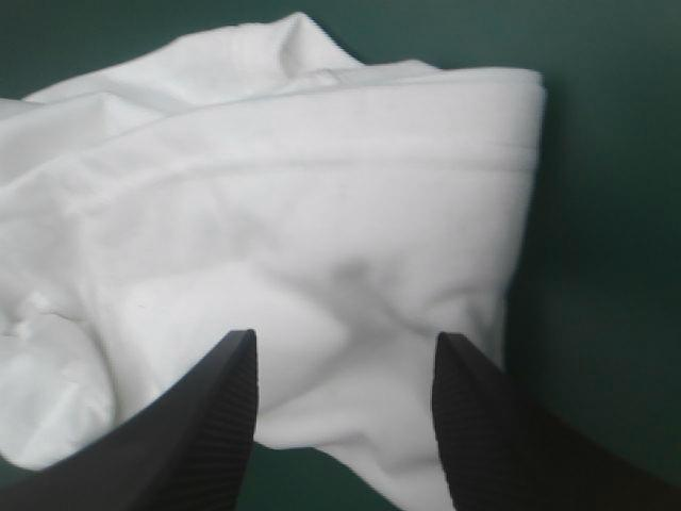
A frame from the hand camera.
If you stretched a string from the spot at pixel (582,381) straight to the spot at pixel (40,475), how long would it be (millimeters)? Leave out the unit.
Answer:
163
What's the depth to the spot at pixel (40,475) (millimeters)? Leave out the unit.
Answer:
66
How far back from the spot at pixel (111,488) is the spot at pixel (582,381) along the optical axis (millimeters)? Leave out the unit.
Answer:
114
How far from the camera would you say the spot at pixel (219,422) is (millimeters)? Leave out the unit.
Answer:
91
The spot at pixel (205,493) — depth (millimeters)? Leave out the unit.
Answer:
83
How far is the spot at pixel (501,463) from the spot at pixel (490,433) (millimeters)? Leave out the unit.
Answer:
7
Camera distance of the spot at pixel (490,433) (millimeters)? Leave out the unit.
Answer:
84
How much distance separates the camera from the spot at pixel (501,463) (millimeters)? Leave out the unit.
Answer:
77
